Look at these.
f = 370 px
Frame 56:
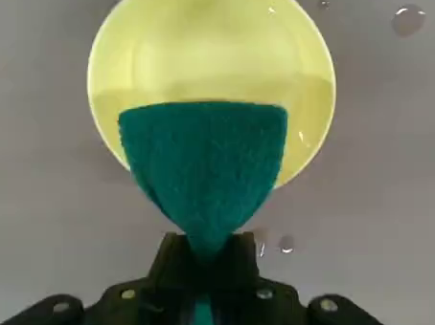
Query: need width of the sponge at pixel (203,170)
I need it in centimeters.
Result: 4.9
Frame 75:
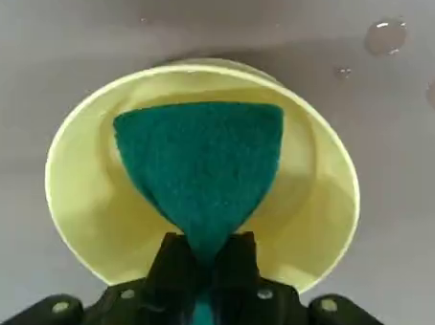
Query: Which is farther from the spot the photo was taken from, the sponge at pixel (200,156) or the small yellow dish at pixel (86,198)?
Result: small yellow dish
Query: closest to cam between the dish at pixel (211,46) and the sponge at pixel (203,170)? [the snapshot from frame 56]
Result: sponge
